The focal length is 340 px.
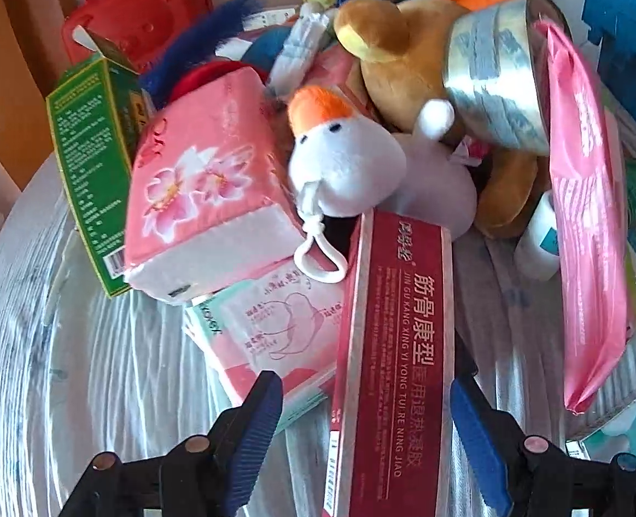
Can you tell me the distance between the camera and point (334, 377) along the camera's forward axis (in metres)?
0.133

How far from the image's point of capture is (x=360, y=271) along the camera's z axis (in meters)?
0.128

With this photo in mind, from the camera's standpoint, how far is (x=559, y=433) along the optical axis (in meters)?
0.127

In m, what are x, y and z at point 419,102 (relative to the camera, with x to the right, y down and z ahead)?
(0.047, -0.079, 0.150)

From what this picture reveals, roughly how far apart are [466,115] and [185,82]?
0.780ft

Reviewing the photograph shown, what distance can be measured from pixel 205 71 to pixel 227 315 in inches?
8.70

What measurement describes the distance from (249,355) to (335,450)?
0.057m

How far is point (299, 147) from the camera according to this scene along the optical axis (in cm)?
12.6

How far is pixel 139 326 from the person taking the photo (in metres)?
0.211

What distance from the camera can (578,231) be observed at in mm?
99

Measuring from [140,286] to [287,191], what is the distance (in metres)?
0.082

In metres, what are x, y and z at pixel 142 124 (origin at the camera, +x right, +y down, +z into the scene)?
(-0.123, -0.093, 0.197)

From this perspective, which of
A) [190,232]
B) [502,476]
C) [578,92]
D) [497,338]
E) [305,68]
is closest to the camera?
[502,476]

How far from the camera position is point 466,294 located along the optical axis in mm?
185

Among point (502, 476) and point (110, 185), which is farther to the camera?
point (110, 185)

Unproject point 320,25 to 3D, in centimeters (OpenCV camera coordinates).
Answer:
(-0.4, -15.7, 18.8)

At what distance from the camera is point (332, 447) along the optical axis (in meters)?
0.106

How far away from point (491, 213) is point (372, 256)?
85 mm

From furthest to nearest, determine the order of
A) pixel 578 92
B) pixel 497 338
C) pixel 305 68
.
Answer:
pixel 305 68 > pixel 497 338 > pixel 578 92

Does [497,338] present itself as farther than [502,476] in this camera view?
Yes

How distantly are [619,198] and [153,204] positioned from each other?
195mm

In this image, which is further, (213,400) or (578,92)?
(213,400)

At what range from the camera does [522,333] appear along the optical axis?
0.164m
